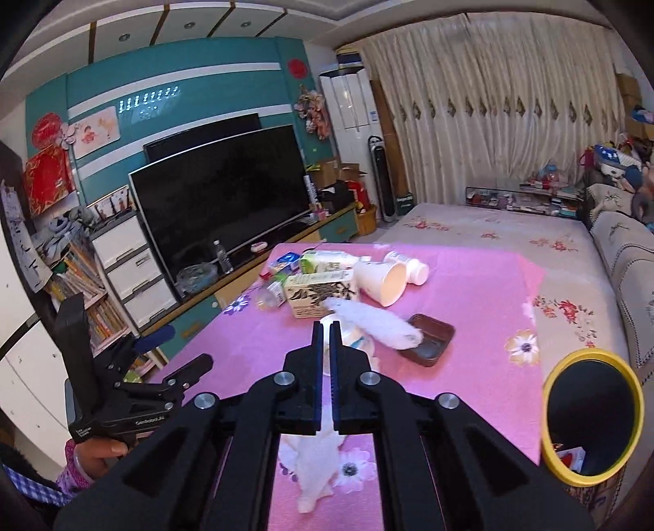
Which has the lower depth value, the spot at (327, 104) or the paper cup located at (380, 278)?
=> The paper cup located at (380, 278)
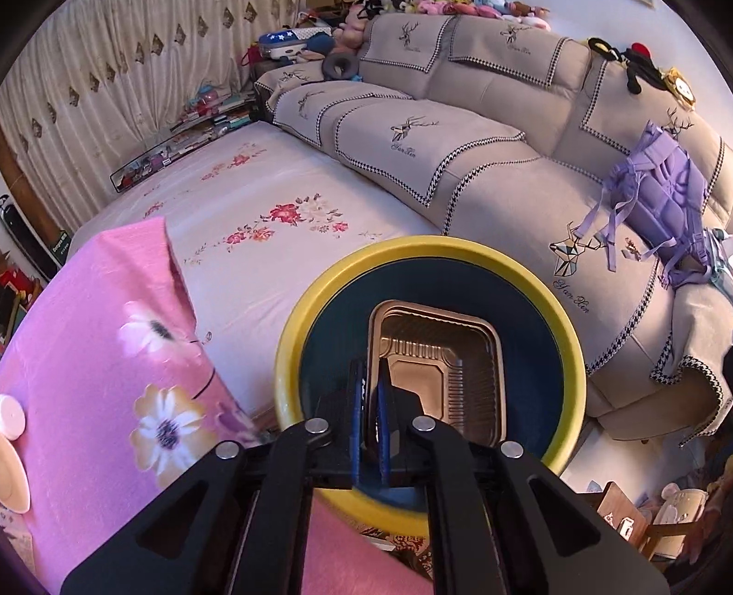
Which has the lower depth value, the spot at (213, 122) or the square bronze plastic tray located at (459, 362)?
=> The square bronze plastic tray located at (459, 362)
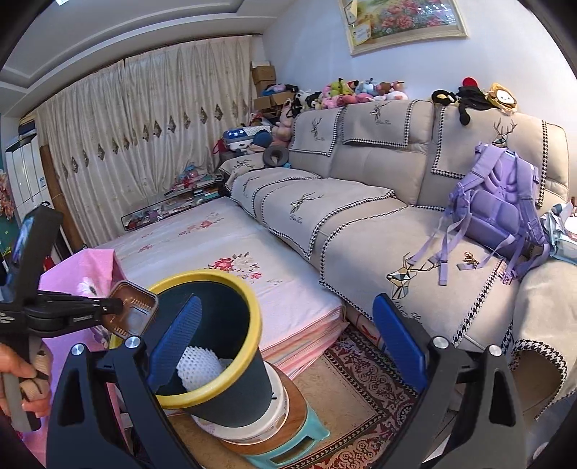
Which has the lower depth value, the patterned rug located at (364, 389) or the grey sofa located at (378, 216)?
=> The patterned rug
